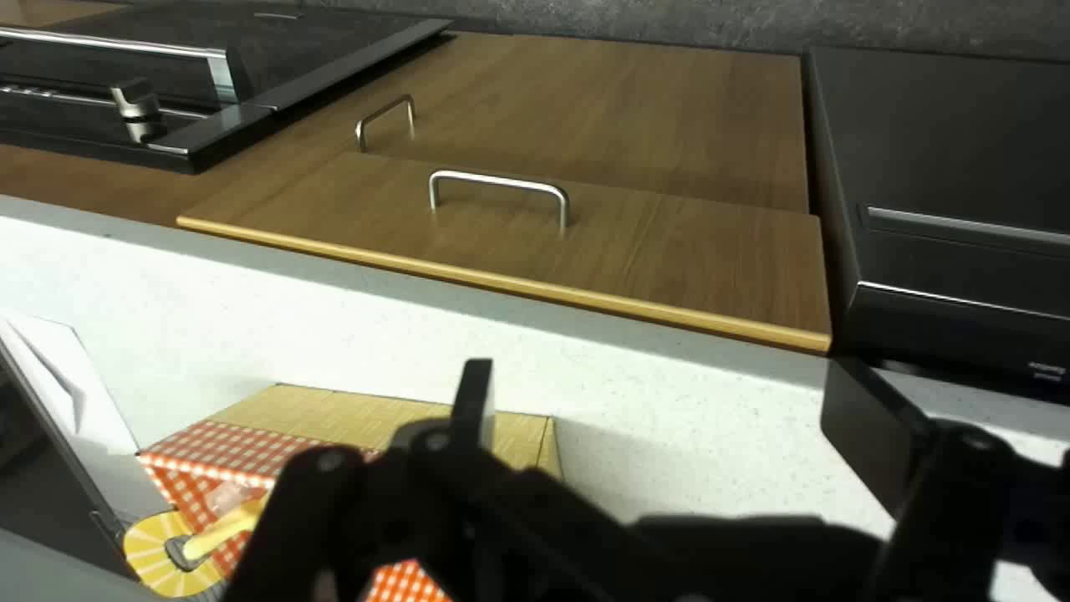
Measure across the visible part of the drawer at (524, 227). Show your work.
Real size: about 41.5 cm
Endpoints: (292, 183), (825, 286)
Size in pixels = sqrt((825 - 292)^2 + (286 - 183)^2) = 543 px
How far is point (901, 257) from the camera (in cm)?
36.4
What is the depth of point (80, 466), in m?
0.679
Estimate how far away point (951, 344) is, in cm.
33.8
